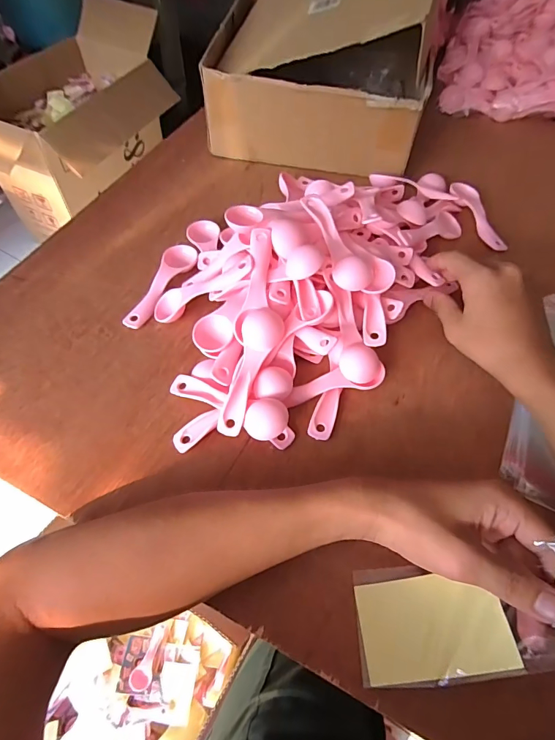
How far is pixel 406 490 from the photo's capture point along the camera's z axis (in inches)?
10.16

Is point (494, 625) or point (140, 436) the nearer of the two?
point (494, 625)

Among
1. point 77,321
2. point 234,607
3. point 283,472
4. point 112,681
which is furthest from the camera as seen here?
point 112,681

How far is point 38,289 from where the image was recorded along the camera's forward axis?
1.479ft

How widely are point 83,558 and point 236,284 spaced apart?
25.2cm

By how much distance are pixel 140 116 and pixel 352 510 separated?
2.136m

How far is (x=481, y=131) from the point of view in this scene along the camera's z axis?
633 mm

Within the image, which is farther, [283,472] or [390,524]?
[283,472]

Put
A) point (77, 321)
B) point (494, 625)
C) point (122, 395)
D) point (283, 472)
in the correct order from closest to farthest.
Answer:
point (494, 625) < point (283, 472) < point (122, 395) < point (77, 321)

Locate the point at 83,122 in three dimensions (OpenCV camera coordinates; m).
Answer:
(-0.764, -0.969, 1.729)

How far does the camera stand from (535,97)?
634 millimetres

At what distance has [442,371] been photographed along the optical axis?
0.386m

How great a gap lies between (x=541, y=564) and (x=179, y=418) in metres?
0.280

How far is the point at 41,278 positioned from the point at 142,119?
5.905 ft

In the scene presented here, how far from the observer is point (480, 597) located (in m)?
0.245

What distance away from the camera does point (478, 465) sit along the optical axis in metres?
0.332

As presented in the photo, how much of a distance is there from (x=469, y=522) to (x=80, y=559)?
0.234 meters

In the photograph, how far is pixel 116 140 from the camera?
1.741m

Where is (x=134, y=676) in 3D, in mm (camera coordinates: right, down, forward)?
(-260, 561, 716)

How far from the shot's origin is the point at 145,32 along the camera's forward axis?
6.413 ft

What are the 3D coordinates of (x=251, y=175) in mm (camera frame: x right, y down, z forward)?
(-33, -252, 566)

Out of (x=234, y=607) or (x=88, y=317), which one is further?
(x=88, y=317)

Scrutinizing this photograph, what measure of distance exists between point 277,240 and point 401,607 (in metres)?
0.311
